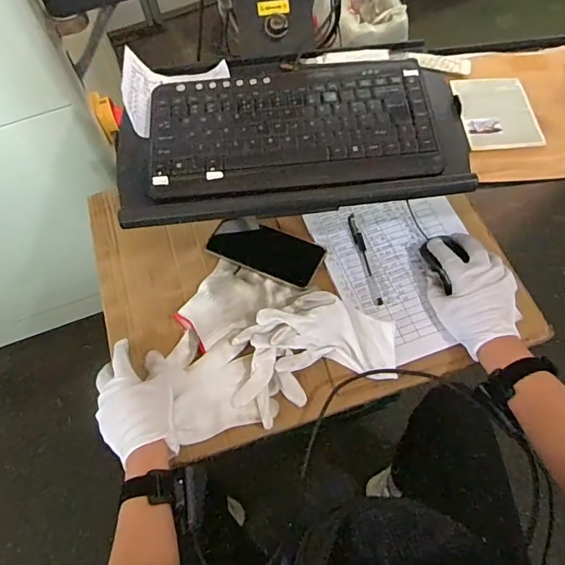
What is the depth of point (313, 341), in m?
0.575
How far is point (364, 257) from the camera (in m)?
0.658
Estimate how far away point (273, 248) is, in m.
0.678
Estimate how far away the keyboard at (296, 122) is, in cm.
52.7
